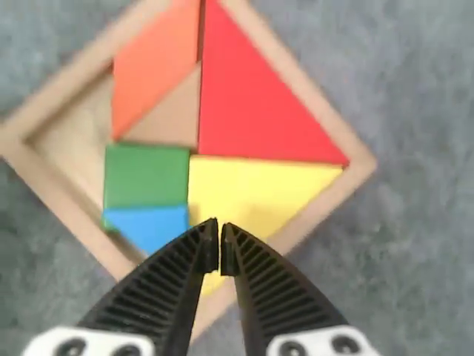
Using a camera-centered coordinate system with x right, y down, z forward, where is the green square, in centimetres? [-3.7, 0.0, 14.7]
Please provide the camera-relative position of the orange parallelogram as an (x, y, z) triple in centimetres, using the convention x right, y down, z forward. [-3.3, -4.9, 14.5]
